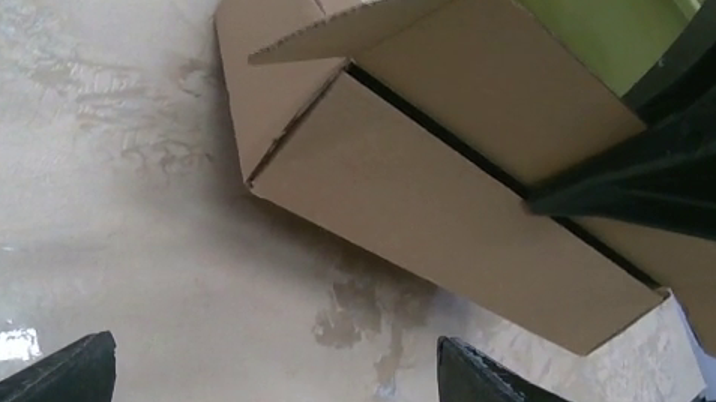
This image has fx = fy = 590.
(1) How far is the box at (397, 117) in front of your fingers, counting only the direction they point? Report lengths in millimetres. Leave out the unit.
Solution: 101
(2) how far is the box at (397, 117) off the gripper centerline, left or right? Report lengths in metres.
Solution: right: 0.043
